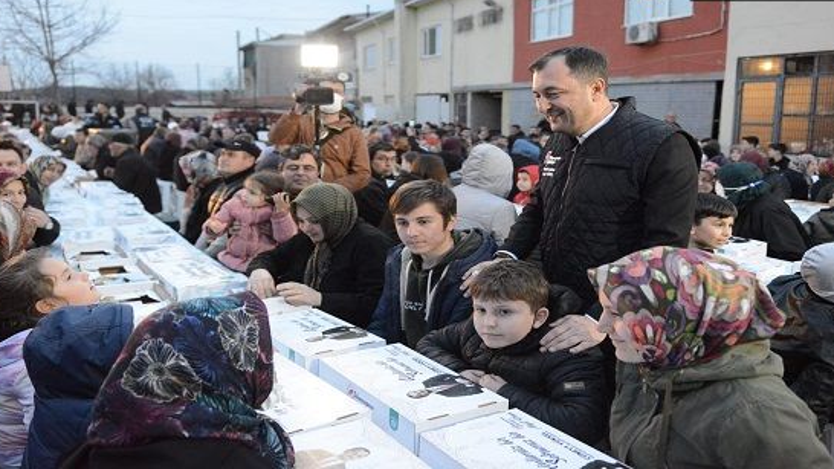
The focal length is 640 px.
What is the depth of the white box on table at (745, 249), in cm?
385.1
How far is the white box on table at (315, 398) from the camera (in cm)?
174.9
